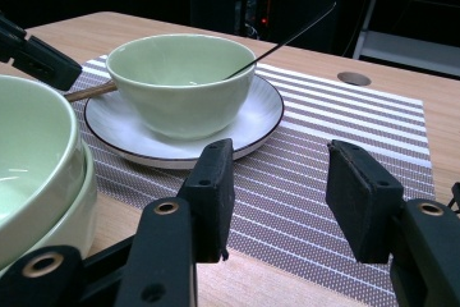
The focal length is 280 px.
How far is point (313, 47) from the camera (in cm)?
167.3
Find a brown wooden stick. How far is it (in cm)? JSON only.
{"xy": [91, 92], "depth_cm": 25.3}
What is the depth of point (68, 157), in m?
0.111
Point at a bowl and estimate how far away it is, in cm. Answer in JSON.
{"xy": [171, 69], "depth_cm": 28.3}
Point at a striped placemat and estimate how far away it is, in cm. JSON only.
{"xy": [286, 233], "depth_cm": 19.2}
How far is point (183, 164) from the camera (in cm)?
20.1
